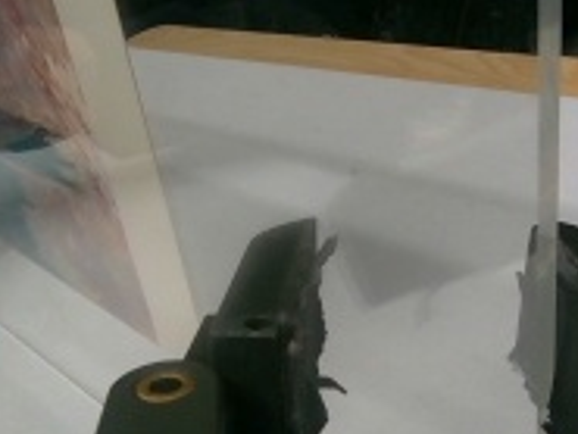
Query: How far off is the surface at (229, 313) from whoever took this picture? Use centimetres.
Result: Approximately 7.9 centimetres.
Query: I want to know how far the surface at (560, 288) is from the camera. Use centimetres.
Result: It's about 8.8 centimetres away.
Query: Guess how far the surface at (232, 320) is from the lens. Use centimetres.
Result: That's 7.7 centimetres.
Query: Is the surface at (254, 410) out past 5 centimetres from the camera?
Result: Yes
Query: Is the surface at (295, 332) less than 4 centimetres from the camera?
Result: No
